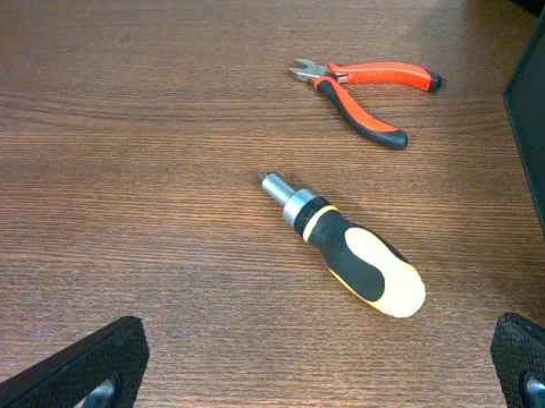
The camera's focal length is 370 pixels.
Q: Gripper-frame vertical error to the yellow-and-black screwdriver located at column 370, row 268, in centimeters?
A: down 3.0 cm
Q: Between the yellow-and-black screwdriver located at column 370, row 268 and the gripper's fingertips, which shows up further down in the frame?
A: the gripper's fingertips
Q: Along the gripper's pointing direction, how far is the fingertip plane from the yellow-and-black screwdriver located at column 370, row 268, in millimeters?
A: 71 mm
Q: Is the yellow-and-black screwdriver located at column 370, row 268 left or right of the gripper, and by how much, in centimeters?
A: right 2.3 cm
